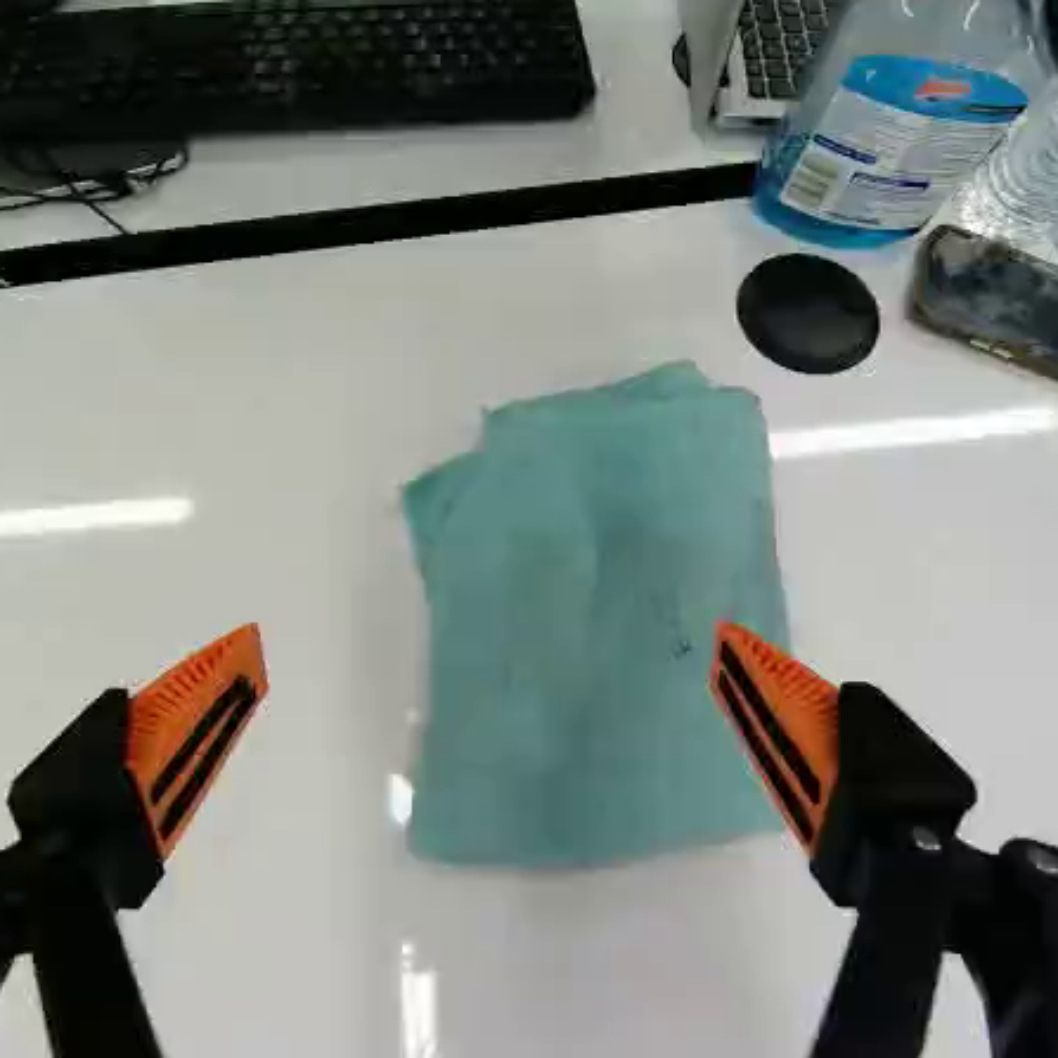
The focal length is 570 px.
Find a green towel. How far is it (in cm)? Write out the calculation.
Position in the image: (602, 633)
Edges: (591, 388), (601, 864)
Size in pixels = √((601 − 591)² + (864 − 388)²) = 476 px
Physical size ≈ 24.7 cm
Depth = focal length × physical size / size in pixels = 570 × 24.7 / 476 = 29.6 cm
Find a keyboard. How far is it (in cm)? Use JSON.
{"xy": [273, 57], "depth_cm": 38.7}
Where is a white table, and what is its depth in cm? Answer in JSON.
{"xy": [8, 701], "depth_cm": 29.9}
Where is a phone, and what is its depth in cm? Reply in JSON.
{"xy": [1040, 318], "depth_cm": 34.7}
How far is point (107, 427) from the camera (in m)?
0.345
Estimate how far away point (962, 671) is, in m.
0.298
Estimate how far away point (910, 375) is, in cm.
34.9
